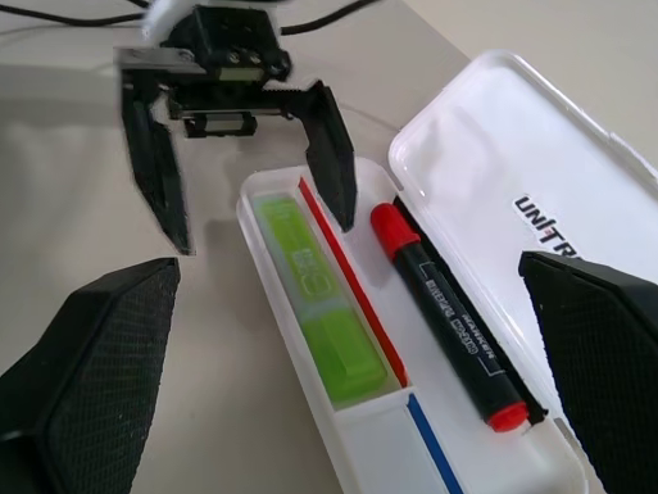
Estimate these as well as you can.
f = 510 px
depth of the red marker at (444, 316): 236 mm.
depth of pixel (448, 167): 272 mm.
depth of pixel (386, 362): 219 mm.
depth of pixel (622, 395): 72 mm.
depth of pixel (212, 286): 244 mm.
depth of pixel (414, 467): 198 mm.
